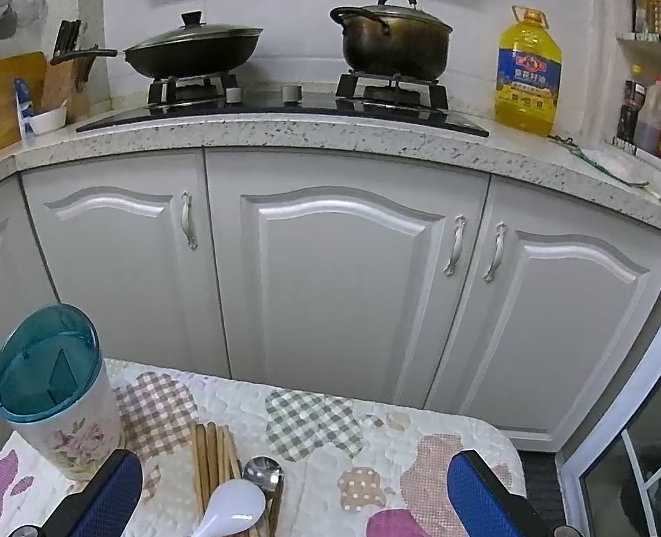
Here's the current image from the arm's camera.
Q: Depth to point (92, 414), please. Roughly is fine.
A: approx. 26 centimeters
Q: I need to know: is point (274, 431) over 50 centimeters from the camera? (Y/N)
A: N
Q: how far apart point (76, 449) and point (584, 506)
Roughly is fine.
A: approx. 108 centimeters
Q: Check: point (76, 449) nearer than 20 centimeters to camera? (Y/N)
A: N
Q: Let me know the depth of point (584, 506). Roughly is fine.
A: approx. 68 centimeters
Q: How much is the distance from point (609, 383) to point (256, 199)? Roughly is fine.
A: approx. 89 centimeters
